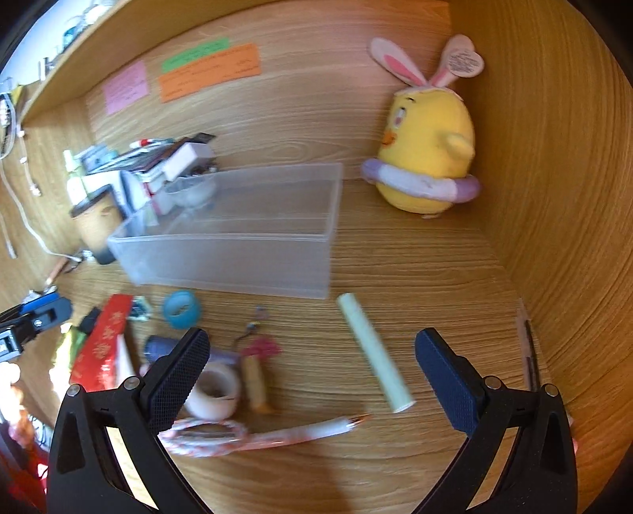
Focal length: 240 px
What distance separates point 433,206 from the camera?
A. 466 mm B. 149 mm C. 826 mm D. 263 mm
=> D
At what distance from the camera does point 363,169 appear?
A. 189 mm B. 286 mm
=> B
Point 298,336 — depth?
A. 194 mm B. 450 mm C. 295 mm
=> A
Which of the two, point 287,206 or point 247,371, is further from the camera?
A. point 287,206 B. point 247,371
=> A
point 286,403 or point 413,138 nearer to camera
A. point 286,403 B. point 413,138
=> A
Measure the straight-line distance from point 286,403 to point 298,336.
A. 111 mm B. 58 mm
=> B
